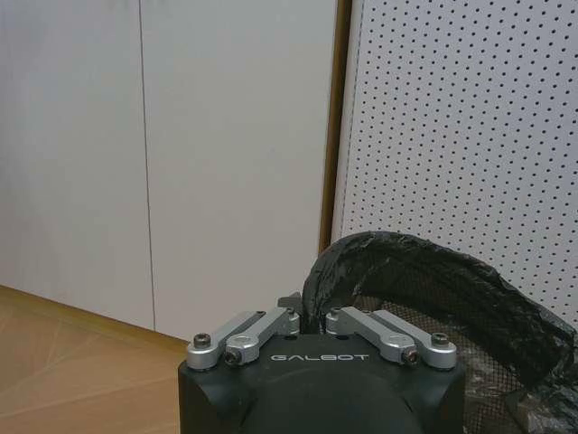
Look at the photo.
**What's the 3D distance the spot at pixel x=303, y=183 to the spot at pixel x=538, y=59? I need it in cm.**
~38.9 cm

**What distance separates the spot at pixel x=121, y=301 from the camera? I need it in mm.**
~867 mm

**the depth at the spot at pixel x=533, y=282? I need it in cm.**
~56.3 cm

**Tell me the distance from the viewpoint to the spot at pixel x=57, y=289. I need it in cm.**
~93.8 cm

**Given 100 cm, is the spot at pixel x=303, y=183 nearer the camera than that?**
yes

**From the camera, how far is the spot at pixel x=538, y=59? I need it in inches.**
~19.6 in

